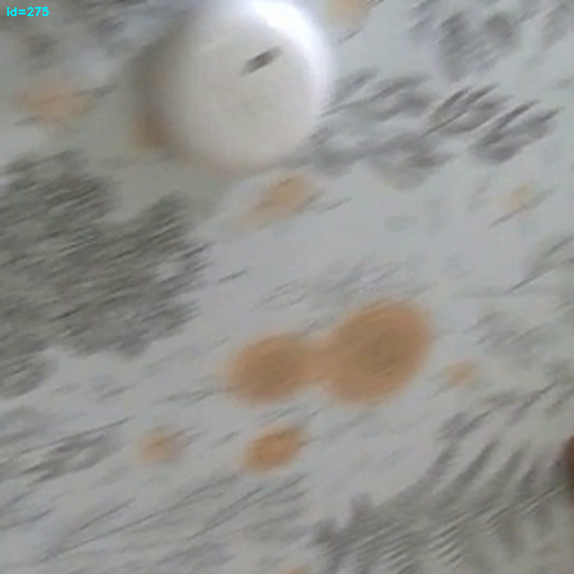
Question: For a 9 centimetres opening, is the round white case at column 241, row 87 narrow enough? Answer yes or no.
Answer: yes

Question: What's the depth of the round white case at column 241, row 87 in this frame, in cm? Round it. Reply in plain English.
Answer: The round white case at column 241, row 87 appears at a camera distance of 23 centimetres.

